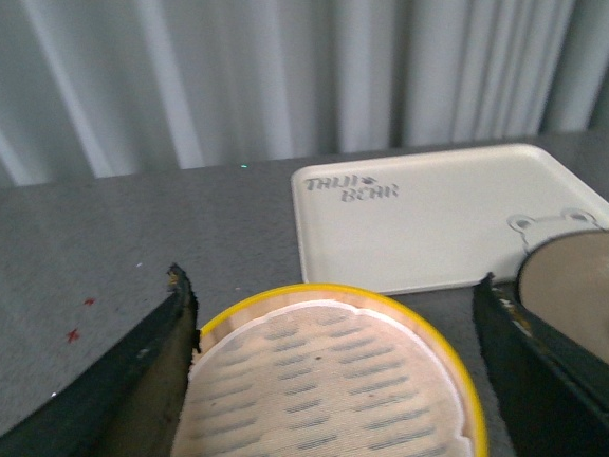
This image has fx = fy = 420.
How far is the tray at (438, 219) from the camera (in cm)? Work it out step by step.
Actual size ≈ 38.7 cm
Edges: (298, 236), (606, 201)
Size in the image = √((606 − 298)² + (236 − 201)²) = 310 px
Depth = focal length × actual size / size in the image = 420 × 38.7 / 310 = 52.4 cm
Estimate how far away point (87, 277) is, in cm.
50.2
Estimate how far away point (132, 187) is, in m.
0.681
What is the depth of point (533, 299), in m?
0.362
